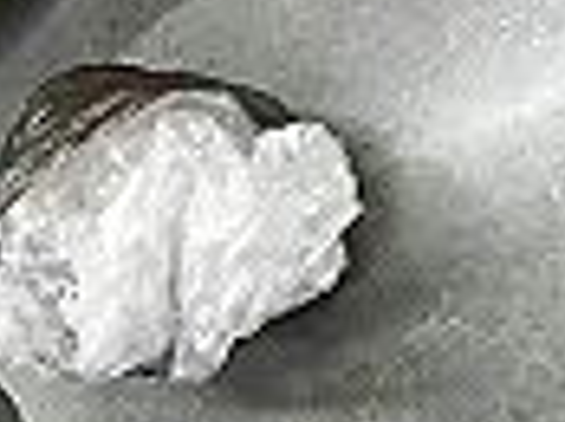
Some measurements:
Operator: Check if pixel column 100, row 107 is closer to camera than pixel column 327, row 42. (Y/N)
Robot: Y
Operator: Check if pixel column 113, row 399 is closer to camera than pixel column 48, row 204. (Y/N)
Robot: N
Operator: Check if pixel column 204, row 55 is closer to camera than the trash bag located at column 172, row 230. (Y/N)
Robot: N
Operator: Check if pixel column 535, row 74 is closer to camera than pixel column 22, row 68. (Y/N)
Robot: Y
